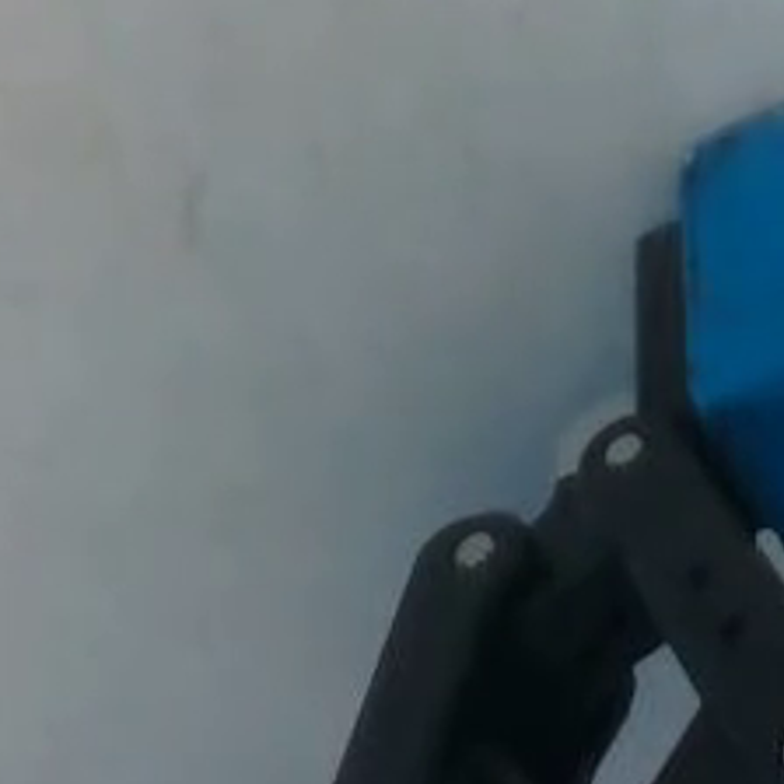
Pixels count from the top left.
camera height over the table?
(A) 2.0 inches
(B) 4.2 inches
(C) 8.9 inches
(C)
